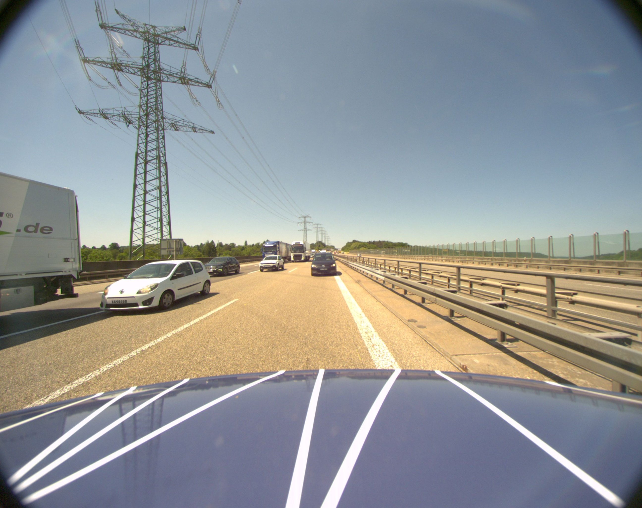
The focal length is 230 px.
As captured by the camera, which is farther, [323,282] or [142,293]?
[323,282]

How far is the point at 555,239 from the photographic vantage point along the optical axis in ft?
78.7

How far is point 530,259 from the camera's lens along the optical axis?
26519 millimetres

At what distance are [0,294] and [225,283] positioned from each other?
8881 millimetres

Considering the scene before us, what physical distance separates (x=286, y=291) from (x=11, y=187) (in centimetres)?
823

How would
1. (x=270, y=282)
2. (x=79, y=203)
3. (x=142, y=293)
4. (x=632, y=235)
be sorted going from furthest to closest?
(x=632, y=235) > (x=270, y=282) > (x=79, y=203) > (x=142, y=293)

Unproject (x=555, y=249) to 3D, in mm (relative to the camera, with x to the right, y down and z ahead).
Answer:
(24734, -765, 23873)

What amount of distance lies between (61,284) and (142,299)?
2815mm

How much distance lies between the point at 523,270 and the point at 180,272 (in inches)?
1279

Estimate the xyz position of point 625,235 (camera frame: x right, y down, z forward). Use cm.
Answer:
(2433, -170, 1812)

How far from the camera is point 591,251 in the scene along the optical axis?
2043 centimetres

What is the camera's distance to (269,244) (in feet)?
124

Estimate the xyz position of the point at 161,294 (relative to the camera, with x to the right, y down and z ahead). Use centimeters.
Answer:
(-471, 110, 659)

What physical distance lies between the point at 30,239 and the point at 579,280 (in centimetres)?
2724

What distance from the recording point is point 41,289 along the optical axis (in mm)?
6426

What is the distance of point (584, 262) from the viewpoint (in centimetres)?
2086

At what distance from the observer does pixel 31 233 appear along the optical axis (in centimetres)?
579

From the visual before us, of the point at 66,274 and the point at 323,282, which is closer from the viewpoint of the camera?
the point at 66,274

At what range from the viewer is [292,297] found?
29.0 ft

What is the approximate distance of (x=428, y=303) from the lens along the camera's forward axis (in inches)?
191

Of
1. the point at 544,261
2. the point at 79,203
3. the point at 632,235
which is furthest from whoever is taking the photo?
the point at 544,261

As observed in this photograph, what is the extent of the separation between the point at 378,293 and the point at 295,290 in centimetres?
385

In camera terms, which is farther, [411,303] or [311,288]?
[311,288]
